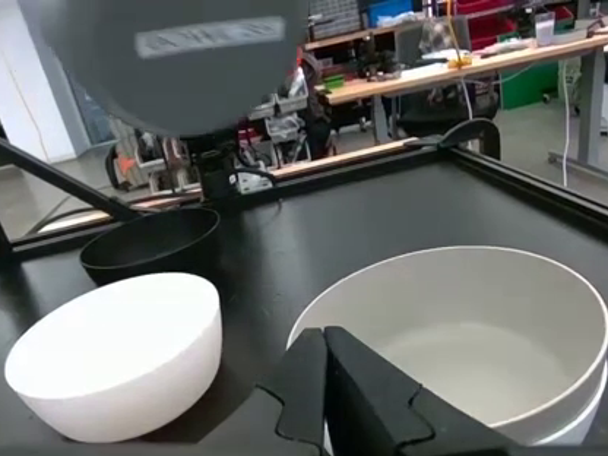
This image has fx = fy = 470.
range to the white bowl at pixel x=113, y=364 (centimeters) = 39.0
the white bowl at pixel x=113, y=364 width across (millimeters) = 131
